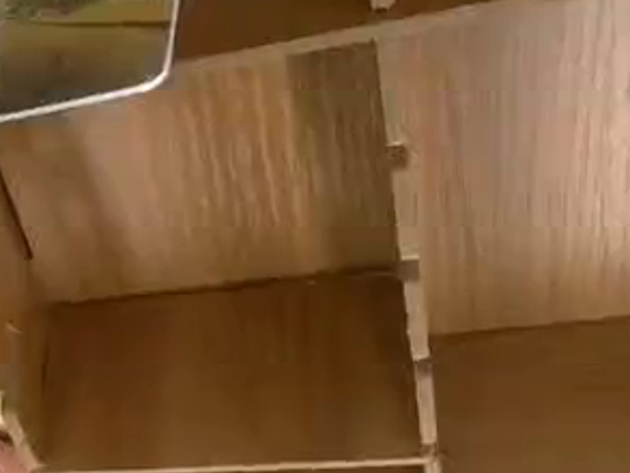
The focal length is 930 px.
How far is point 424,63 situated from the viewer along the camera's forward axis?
0.221 metres

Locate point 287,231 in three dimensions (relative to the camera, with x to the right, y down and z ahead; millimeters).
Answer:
(-8, -1, 246)

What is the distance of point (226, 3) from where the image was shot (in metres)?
0.174

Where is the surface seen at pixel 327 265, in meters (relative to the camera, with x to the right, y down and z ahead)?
(0.002, 0.008, 0.253)

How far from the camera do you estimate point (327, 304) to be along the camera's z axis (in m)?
0.249

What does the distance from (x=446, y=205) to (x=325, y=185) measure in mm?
30

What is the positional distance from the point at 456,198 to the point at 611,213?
0.120ft

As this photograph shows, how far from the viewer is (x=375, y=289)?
250 mm

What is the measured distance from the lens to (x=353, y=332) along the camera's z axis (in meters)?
0.243

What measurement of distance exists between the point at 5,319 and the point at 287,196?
78mm

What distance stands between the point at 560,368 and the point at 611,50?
8.4cm

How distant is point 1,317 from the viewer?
0.737 feet

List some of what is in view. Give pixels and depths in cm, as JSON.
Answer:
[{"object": "card", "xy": [5, 18], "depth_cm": 13.2}]

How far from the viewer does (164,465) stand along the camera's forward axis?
22.7 cm

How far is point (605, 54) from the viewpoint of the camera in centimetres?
22.3
